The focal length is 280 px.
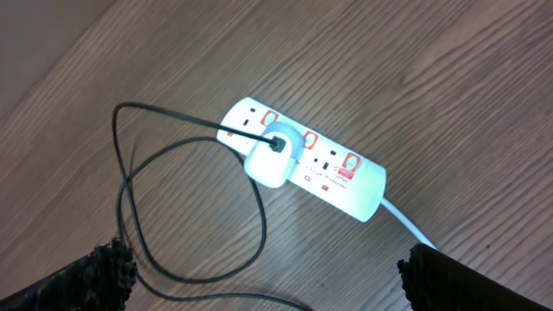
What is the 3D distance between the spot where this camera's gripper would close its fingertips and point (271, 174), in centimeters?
20.5

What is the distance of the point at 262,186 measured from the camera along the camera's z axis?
14.02 inches

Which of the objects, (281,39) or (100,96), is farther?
(100,96)

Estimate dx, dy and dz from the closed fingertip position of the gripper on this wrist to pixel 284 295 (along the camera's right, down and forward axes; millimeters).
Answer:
(14, 138, 249)

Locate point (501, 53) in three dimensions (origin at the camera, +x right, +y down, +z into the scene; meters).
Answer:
(0.263, -0.116, 0.320)

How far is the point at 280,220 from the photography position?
35.0 centimetres

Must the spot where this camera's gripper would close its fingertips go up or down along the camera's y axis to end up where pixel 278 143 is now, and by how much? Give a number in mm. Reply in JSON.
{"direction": "up", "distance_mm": 46}

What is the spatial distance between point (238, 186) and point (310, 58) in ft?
0.62

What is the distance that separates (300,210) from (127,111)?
278 mm

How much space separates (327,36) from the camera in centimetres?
35.4

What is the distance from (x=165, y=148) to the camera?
0.38 metres

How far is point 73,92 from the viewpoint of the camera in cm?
41.4

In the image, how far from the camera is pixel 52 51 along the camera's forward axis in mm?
422

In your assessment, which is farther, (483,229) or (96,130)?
(96,130)

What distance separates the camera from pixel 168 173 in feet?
1.24

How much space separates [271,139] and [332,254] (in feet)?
0.52

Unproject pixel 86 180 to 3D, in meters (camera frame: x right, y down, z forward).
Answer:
(-0.269, 0.037, 0.401)

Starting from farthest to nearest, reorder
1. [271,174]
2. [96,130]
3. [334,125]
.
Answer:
[96,130] → [334,125] → [271,174]

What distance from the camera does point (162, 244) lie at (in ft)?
1.23

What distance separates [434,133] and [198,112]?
29.6cm

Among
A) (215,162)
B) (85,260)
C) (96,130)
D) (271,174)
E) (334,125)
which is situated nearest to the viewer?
(85,260)

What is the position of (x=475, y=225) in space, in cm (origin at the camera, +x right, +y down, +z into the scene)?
(22.8, 8.0, 31.3)

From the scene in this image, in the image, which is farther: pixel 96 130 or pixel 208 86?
pixel 96 130

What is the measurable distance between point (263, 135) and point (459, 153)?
0.741 feet

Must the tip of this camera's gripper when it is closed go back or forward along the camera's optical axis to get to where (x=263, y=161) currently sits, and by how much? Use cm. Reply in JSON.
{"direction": "forward", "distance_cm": 20.6}

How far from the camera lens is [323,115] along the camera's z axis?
349 millimetres
